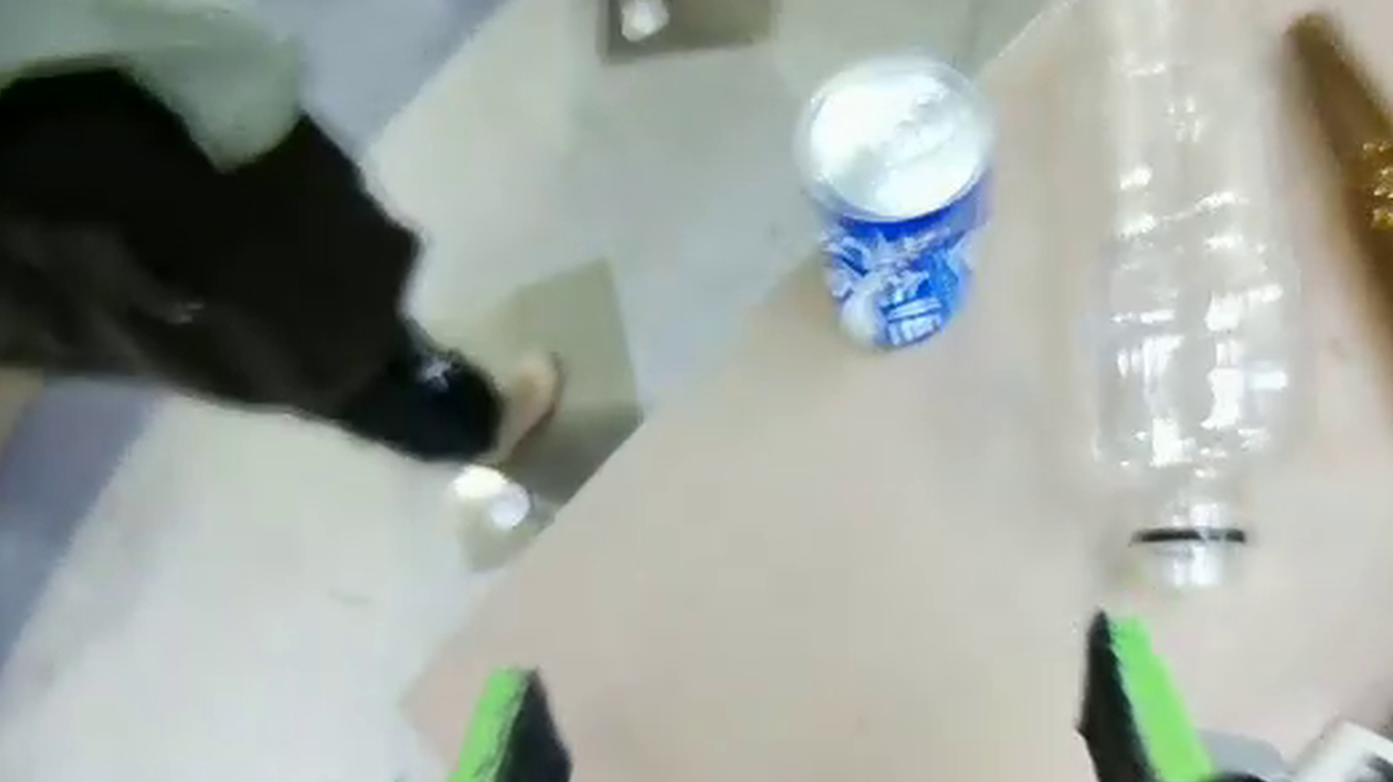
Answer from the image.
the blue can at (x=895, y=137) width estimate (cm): 4.8
